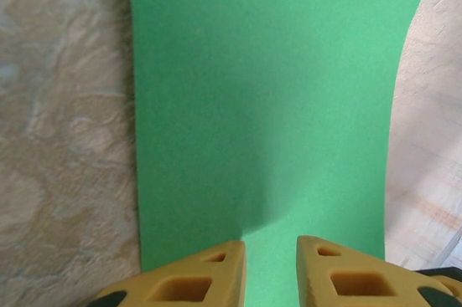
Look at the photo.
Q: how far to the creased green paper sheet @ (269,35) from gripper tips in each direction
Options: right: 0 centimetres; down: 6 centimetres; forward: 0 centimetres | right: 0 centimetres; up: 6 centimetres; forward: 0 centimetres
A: right: 0 centimetres; up: 6 centimetres; forward: 0 centimetres
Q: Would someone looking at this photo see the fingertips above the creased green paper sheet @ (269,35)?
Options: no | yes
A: no
